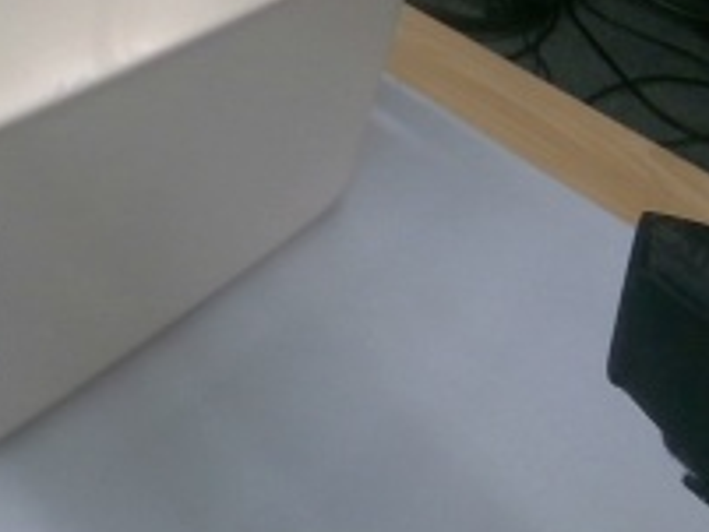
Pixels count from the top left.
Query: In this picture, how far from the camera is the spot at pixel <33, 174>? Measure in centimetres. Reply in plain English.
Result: Depth: 17.4 cm.
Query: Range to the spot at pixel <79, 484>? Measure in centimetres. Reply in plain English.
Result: Close to 25.7 cm.
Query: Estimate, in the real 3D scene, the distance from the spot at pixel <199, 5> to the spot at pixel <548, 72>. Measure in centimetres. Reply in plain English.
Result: It's about 134.9 cm.
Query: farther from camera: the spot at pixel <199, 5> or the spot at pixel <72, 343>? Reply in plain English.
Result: It's the spot at pixel <199, 5>.
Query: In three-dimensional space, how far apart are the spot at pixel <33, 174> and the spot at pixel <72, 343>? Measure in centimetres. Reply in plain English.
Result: I get 8.6 cm.
